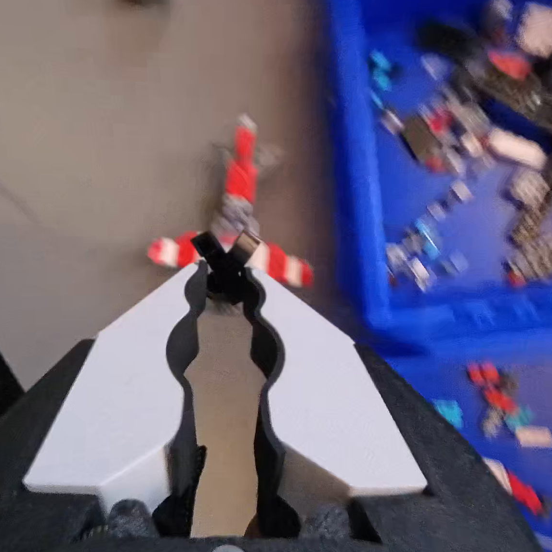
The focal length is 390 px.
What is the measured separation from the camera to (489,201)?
30.1cm

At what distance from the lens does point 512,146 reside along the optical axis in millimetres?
290

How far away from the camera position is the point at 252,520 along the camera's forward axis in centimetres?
30.6

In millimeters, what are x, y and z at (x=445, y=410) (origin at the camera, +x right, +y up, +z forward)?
(125, -103, 303)

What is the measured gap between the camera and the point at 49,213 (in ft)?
0.927

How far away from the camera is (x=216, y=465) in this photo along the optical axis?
30.5cm

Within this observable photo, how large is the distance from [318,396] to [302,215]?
0.227 metres

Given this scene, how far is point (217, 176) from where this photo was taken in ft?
0.955

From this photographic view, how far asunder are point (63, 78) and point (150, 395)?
0.962 feet

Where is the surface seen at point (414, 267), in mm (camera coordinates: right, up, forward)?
(98, 5, 296)

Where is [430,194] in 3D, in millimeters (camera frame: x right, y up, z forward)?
(107, 56, 299)

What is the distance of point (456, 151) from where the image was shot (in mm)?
297

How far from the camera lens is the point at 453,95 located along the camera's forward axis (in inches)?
11.47

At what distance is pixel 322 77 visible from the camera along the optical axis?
0.959 feet
